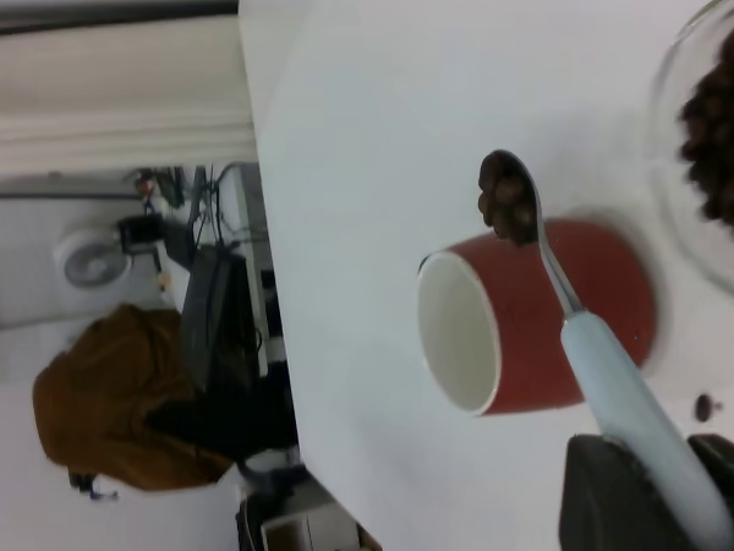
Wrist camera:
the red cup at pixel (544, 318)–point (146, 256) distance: 2.77 metres
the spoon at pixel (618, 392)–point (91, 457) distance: 2.30 metres
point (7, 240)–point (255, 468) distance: 1.39 metres
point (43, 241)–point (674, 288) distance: 2.89 metres
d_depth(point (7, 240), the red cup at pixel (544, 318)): 2.51 metres
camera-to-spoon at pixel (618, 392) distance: 0.13 metres
